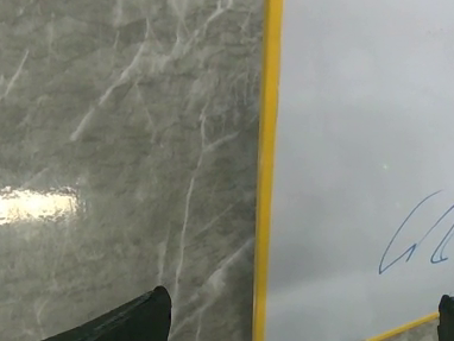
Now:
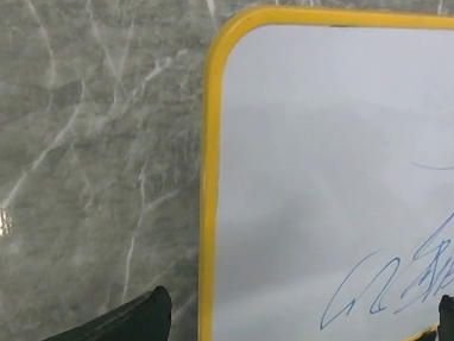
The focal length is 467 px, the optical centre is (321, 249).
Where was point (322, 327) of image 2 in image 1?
[381, 271]
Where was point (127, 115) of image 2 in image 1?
[189, 55]
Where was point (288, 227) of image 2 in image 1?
[349, 149]
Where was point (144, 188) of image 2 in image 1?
[204, 128]
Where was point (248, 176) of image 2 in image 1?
[310, 84]
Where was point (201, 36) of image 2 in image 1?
out of view
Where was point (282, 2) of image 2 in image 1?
out of view
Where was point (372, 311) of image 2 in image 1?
[433, 261]
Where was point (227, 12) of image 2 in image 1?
out of view
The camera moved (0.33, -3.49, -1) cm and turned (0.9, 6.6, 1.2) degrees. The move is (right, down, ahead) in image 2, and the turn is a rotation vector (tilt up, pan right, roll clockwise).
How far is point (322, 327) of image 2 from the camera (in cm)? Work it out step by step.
Match in image 1: (381, 271)
Lens distortion: small
Corrected for the turn = (381, 271) rotated by (-0.9, -6.6, -1.2) degrees = (327, 277)
Shift in y = 277 - 327 = -50 px
Pixels from centre = 277 - 249 = 28 px
Depth = (focal length * move down - pixels from centre * move ahead) / shift = (467 * (-3.49) - 28 * (-1)) / (-50) = (-1629.83 - (-28)) / (-50) = -1601.83 / (-50) = 32.0 cm
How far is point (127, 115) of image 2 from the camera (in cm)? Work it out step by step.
Match in image 1: (189, 55)
Lens distortion: small
Corrected for the turn = (189, 55) rotated by (-0.9, -6.6, -1.2) degrees = (126, 59)
Shift in y = 59 - 115 = -56 px
Pixels from centre = 59 - 249 = -190 px
Depth = (focal length * move down - pixels from centre * move ahead) / shift = (467 * (-3.49) - (-190) * (-1)) / (-56) = (-1629.83 - 190) / (-56) = -1819.83 / (-56) = 32.5 cm
